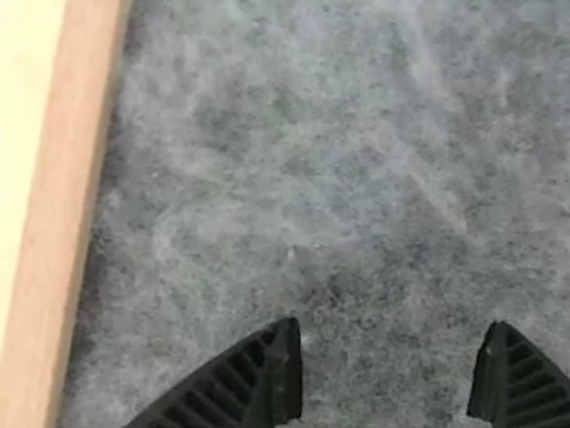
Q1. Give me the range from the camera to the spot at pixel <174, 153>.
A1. 13.6 centimetres.

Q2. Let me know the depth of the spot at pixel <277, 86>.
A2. 13.9 centimetres.

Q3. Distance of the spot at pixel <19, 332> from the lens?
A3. 12.3 centimetres.

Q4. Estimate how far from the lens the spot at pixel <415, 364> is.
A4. 13.6 centimetres.

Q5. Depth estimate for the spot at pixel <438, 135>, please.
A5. 14.1 centimetres.

